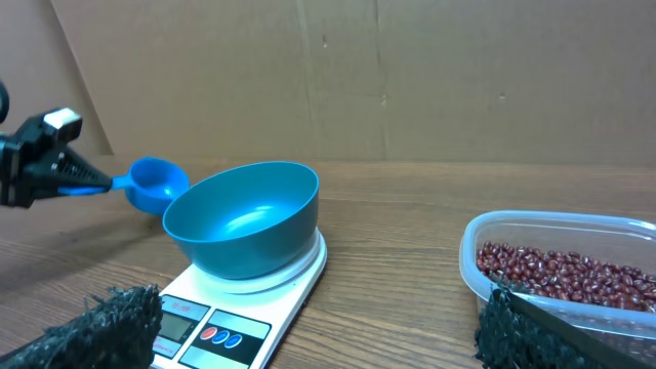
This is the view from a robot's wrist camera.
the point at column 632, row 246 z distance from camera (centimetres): 27.2
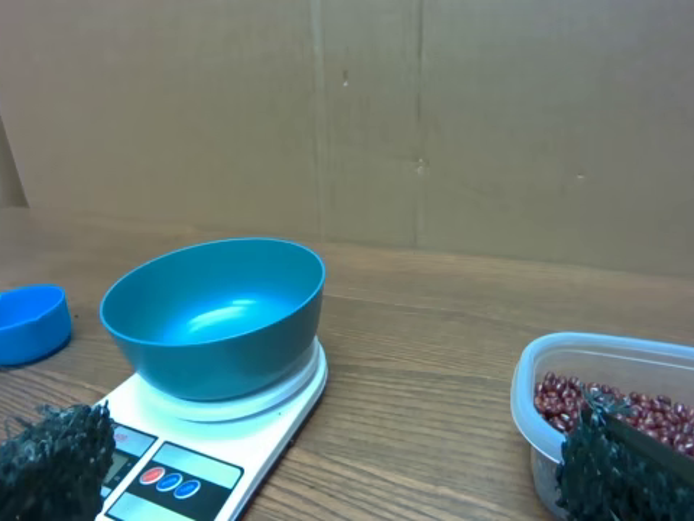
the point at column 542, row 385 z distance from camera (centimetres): 31.2
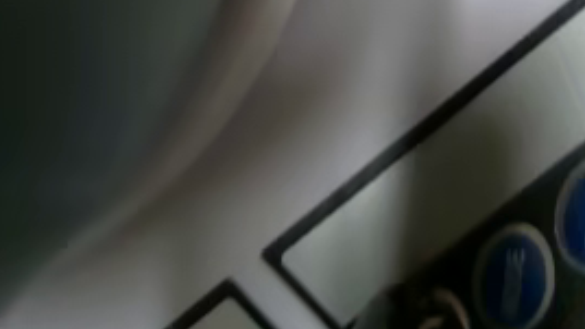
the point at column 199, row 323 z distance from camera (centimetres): 10.8
